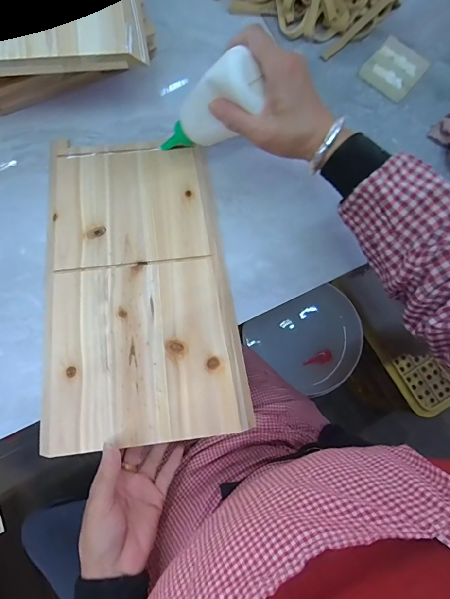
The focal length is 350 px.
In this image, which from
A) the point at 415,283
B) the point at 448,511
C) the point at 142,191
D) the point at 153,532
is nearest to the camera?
the point at 448,511

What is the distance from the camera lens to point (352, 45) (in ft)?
1.64

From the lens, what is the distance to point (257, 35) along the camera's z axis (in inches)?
12.15

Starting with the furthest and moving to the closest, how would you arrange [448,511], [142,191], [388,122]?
[388,122], [142,191], [448,511]

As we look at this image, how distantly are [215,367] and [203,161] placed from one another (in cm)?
26.0

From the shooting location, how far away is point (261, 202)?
45.3 centimetres

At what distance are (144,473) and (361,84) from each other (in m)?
0.58

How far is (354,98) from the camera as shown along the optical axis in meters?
0.49

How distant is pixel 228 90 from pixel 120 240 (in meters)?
0.20

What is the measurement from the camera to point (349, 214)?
0.35 meters

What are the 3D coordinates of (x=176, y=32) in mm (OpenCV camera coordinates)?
(-69, -379, 496)

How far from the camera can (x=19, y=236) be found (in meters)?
0.43

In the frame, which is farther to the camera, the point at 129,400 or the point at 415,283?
the point at 129,400

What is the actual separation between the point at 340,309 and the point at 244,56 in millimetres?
598

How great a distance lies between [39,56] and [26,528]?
73.3cm

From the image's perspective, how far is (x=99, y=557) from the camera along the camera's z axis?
331 millimetres

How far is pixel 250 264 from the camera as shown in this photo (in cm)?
43.6

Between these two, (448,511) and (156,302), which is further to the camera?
(156,302)

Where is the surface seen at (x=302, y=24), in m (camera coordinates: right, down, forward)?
(0.108, -0.381, 0.485)

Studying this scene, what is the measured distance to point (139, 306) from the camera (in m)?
0.40

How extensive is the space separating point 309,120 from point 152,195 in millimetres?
202

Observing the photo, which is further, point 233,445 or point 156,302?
point 233,445

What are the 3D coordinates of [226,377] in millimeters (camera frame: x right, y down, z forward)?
(1, 87, 391)
